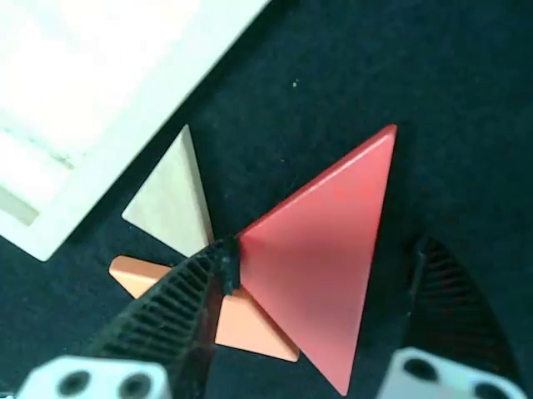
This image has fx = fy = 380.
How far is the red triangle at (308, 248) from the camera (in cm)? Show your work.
Actual size ≈ 4.1 cm
Edges: (239, 235), (371, 260)
Apparent size = sqrt((371 - 239)^2 + (260 - 235)^2) = 134 px
Depth = focal length * actual size / apparent size = 380 * 4.1 / 134 = 11.6 cm
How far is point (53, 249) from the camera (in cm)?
12.6
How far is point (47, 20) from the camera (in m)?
0.089
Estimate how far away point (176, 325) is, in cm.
9.0
